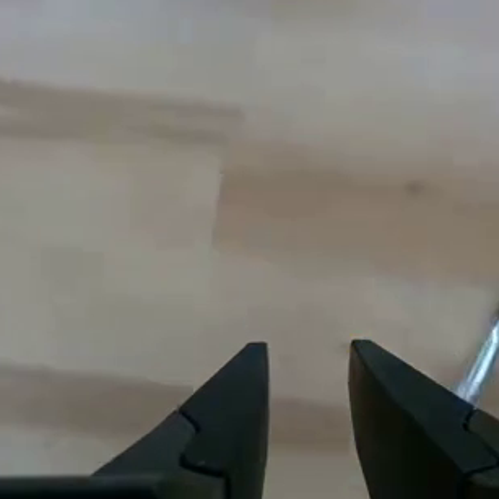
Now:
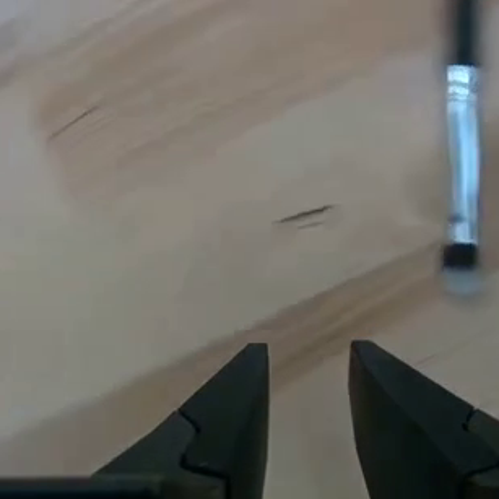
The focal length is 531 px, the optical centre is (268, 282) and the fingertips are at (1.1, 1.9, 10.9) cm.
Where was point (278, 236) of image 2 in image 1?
[330, 353]
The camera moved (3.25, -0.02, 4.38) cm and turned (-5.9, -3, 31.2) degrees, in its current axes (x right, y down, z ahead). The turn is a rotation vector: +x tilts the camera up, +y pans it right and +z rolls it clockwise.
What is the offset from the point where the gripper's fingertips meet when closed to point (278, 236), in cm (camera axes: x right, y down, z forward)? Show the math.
Same point in image 1: (330, 353)
Lens distortion: small
With the camera's turn undone = (330, 353) rotated by (5.9, 3, -31.2) degrees = (370, 251)
Disparity in x = 370 - 278 = 92 px
Pixels from centre = 370 - 268 = 102 px
Depth = (focal length × move right - pixels from centre × move ahead) / disparity = (531 × 3.25 - 102 × 4.38) / 92 = (1725.75 - 446.76) / 92 = 1278.99 / 92 = 13.9 cm
Right of the camera = (x - centre x) × depth / focal length = (278 - 268) × 13.9 / 531 = 0.3 cm
Down from the camera = (y - centre y) × depth / focal length = (236 - 282) × 13.9 / 531 = -1.2 cm
From the fingertips = (right, down, depth) - fingertips = (0.3, -1.2, 13.9) - (1.1, 1.9, 10.9) = (-0.8, -3.1, 3.0) cm
Would closing now pinch that exact spot? no
